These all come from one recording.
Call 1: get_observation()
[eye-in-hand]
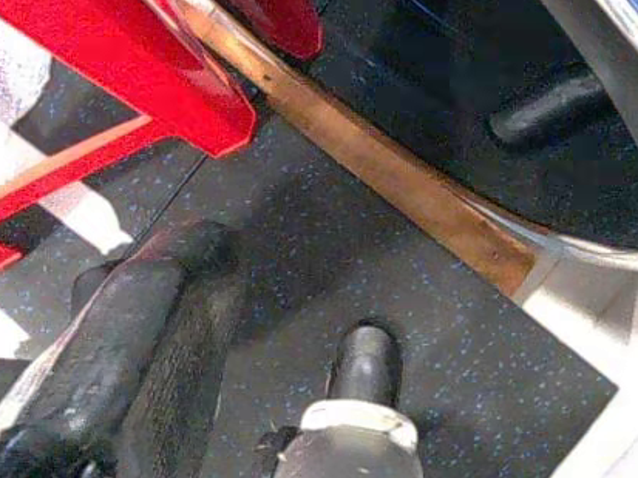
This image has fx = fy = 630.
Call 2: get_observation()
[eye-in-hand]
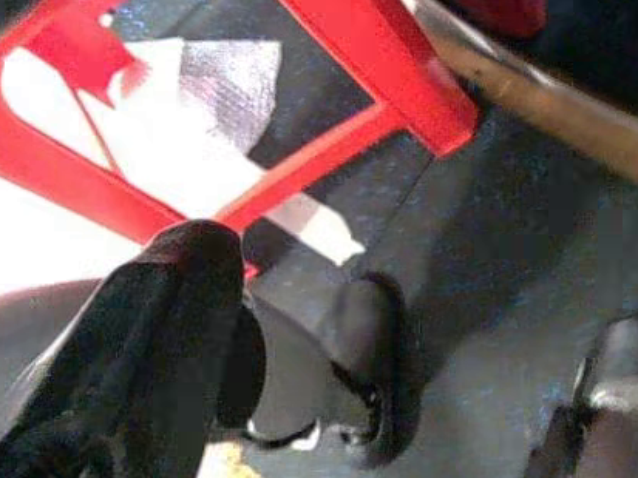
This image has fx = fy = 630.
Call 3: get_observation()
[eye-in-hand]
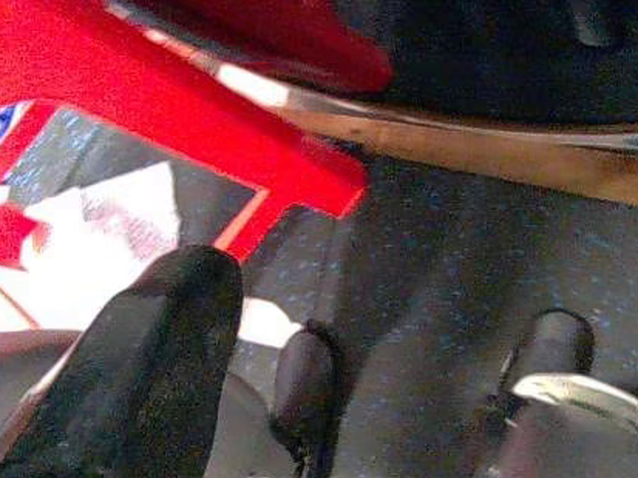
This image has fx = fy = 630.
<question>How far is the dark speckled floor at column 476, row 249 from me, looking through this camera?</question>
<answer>63.2 centimetres.</answer>
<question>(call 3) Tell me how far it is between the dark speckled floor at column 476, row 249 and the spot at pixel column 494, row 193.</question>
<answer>6.0 centimetres.</answer>
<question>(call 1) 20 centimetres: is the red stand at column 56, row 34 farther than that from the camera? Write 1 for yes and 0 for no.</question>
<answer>1</answer>
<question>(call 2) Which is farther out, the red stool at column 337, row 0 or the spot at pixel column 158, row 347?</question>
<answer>The red stool at column 337, row 0.</answer>
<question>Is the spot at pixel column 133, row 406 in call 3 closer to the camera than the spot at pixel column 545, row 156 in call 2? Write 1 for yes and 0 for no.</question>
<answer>1</answer>
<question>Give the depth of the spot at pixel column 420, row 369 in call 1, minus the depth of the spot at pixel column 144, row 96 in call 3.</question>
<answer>27.0 centimetres.</answer>
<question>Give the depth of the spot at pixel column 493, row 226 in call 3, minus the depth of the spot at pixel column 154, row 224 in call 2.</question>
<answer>10.4 centimetres.</answer>
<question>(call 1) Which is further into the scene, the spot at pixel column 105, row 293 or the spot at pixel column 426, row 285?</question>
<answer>The spot at pixel column 426, row 285.</answer>
